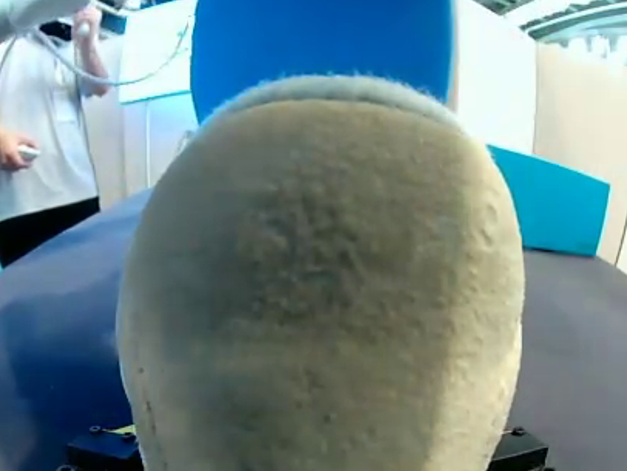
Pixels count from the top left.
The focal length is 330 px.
What is the distance between the camera and the shoe at [318, 318]? A rough figure will do. Don't use digits. Forty-four millimetres.
Compute the norm of the vector from the point at [162, 440] to the shoe at [318, 318]. A rough figure will do. Don't use digits. Thirty-six millimetres.
Estimate the real-world distance between the point at [553, 113] and the point at [525, 275]. A rough figure will do. Don't use digits. Two thousand sixty-eight millimetres.
How much more depth does the point at [553, 113] have than the point at [169, 255]? A rough figure will do. Don't use digits. One thousand five hundred seventy-one millimetres.
